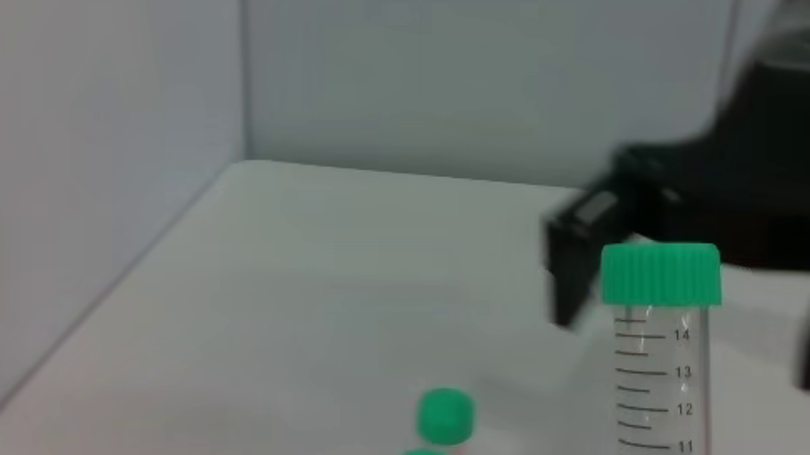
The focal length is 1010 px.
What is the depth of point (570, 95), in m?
0.80
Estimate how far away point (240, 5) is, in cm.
80.4
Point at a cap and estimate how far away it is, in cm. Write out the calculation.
Location: (444, 410)
Endpoints: (417, 417), (474, 417)
Apparent size = 474 - 417 = 57 px
Actual size ≈ 2.0 cm
Depth = focal length * actual size / apparent size = 1010 * 2.0 / 57 = 35.4 cm
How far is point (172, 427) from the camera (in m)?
0.53
